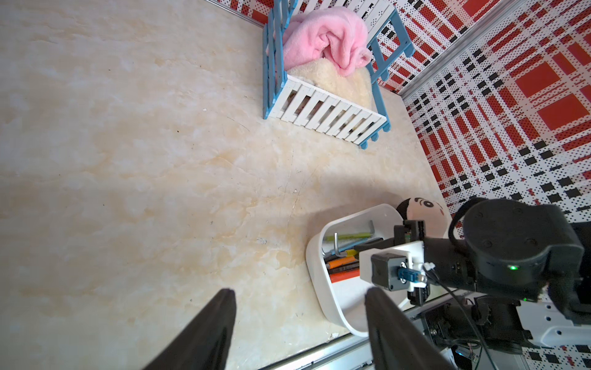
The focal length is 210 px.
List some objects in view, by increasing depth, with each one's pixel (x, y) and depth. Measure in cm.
1. orange marker: [335, 278]; 37.0 cm
2. white plastic bin: [342, 302]; 37.5 cm
3. white wooden crib: [286, 97]; 42.7 cm
4. pink plush blanket: [338, 34]; 43.2 cm
5. cream plush cushion: [356, 88]; 51.7 cm

